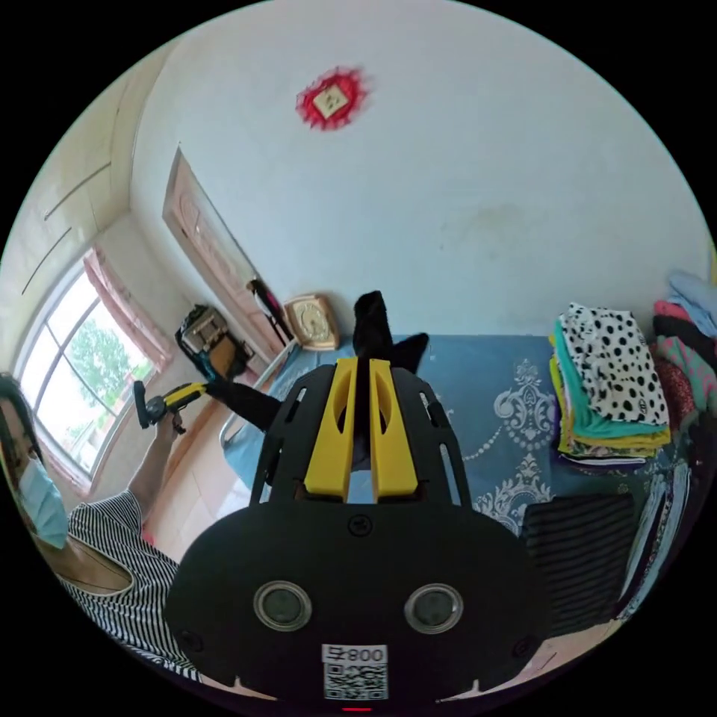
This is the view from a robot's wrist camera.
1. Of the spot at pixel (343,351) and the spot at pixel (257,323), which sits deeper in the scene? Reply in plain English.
The spot at pixel (257,323), it's more distant.
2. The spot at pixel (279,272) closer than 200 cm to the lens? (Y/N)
Y
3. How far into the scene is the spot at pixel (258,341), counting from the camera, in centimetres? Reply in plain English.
The depth is 216.8 cm.
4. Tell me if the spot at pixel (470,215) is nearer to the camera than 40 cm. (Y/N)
N
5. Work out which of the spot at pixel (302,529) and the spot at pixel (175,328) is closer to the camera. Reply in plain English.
The nearer one is the spot at pixel (302,529).
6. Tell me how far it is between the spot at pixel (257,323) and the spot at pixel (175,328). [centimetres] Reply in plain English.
~160.5 cm
